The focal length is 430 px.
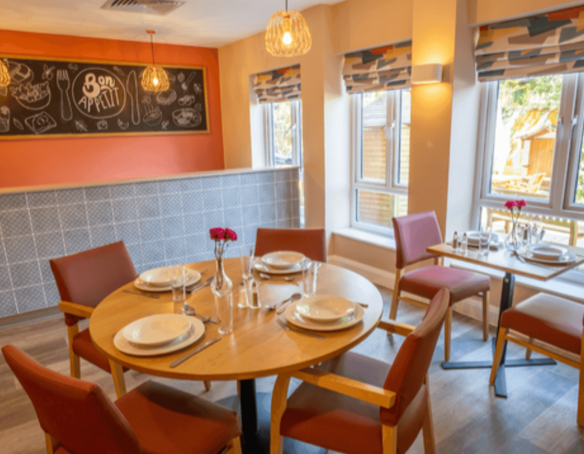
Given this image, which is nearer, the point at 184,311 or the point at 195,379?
the point at 195,379

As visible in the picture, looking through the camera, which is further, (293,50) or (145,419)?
(293,50)

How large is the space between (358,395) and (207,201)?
281 centimetres

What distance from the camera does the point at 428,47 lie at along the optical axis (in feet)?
9.86

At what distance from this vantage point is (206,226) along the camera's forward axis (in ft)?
12.8

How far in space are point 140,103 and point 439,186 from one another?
355 centimetres

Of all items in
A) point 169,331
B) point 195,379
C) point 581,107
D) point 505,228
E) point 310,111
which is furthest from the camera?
point 310,111

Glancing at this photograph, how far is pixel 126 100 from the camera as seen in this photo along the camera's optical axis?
4859 mm

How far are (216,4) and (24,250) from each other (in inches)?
97.6

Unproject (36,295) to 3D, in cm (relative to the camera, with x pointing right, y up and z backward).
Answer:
(-194, -52, -324)

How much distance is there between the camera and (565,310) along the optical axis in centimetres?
215

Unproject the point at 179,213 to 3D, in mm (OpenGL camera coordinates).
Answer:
(-982, 119, -3729)

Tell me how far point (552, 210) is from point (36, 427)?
10.8 ft

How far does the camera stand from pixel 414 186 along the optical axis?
10.9 feet

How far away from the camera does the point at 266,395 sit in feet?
7.54

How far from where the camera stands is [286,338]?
146 cm

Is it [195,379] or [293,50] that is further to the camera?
[293,50]

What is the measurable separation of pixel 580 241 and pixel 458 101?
4.02 ft

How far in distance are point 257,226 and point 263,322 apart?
2662 millimetres

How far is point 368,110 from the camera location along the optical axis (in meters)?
4.03

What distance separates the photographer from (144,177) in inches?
143

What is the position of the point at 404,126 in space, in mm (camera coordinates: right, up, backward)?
(989, 883, -3746)

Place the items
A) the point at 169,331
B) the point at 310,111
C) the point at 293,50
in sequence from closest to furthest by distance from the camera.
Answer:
1. the point at 169,331
2. the point at 293,50
3. the point at 310,111
